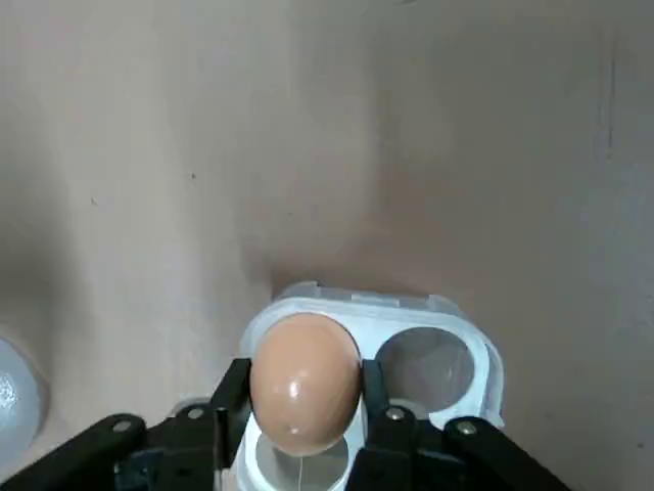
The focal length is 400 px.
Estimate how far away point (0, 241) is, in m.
0.194
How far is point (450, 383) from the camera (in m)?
0.177
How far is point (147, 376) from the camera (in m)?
0.202
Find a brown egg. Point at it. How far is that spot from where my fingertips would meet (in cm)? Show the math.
Where the fingertips would meet: pixel (307, 379), depth ≈ 15.6 cm
Brown egg: pixel (302, 378), depth ≈ 13.4 cm
Ahead = object depth − fingertip depth = 13.4 − 15.6 = -2.2 cm
Right of the fingertips ≈ 0.0 cm
Down from the fingertips ≈ -0.7 cm
Distance = √(ahead² + right² + down²) = √((-2.2)² + 0.0² + (-0.7)²) = 2.3 cm
